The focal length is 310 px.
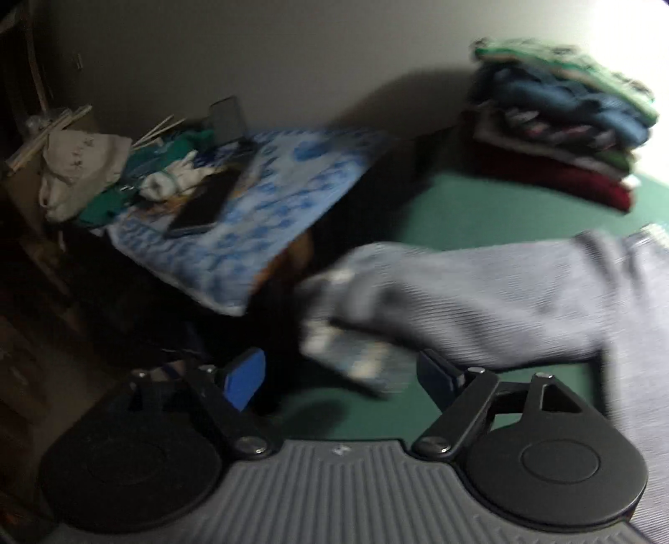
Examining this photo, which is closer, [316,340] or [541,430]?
[541,430]

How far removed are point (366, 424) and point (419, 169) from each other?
1.892ft

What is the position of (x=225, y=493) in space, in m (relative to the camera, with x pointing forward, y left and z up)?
(0.044, 0.021, -0.039)

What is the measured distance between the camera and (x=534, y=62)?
0.831 ft

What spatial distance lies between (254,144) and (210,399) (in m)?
0.574

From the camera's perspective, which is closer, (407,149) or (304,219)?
(304,219)

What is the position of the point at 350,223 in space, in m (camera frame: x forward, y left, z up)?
(0.651, -0.012, 0.115)

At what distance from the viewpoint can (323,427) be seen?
18.2 cm

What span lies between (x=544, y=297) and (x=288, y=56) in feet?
2.215

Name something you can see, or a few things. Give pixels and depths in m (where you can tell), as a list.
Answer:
- blue patterned cloth [259, 201]: 0.408 m
- wall [557, 24]
- dark phone [205, 205]: 0.414 m
- cuff [351, 360]: 0.201 m

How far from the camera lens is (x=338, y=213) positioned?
0.607 m

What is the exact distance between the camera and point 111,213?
445 millimetres

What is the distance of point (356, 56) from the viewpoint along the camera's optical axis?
0.520 m

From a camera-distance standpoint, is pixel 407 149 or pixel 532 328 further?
pixel 407 149

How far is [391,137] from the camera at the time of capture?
550mm

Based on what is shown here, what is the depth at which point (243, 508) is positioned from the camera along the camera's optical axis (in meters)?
0.040

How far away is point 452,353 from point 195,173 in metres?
0.489

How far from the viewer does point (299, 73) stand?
0.583m
